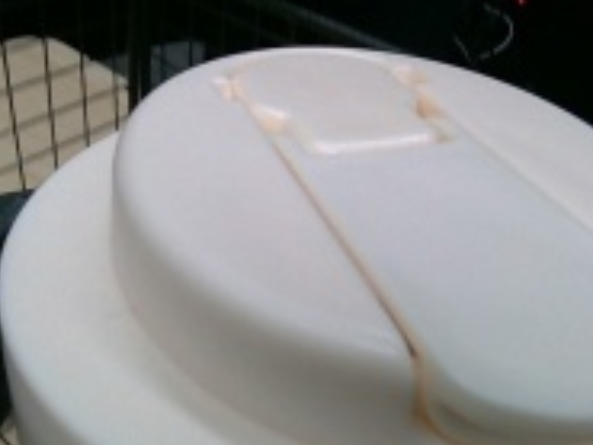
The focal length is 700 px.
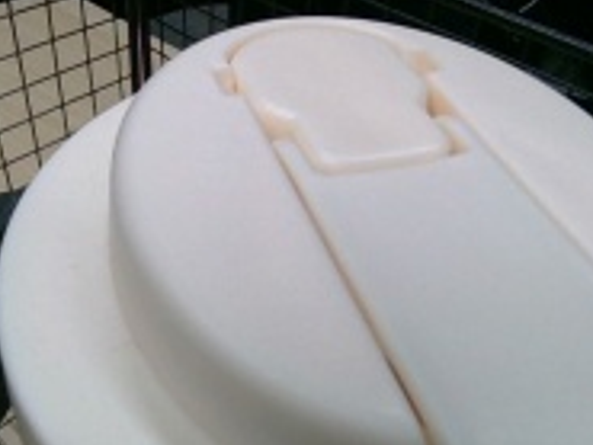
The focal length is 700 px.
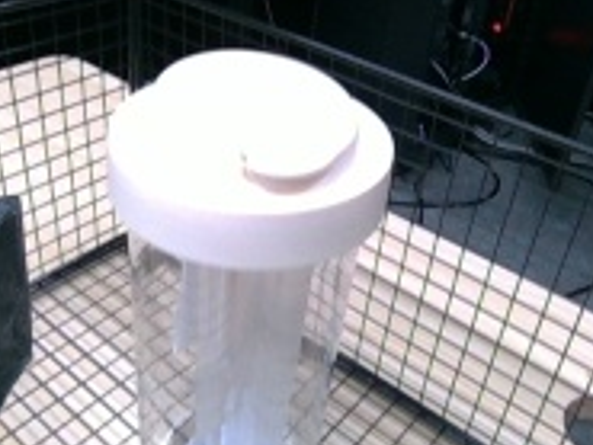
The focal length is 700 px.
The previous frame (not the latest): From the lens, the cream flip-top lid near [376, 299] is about 6.2 centimetres away.
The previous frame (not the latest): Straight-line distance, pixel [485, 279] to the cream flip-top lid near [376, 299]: 1.1 centimetres.
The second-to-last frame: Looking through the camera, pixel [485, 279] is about 6.5 centimetres away.
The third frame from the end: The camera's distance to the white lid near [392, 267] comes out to 5.9 centimetres.
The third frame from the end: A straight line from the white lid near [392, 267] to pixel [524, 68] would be 183.2 centimetres long.
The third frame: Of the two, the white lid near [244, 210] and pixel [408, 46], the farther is pixel [408, 46].
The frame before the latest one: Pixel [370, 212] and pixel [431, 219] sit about 0.6 centimetres from each other.
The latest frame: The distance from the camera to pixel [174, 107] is 19.7 centimetres.
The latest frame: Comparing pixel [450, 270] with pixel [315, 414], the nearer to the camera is pixel [315, 414].
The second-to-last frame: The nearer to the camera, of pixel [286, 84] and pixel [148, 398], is pixel [148, 398].
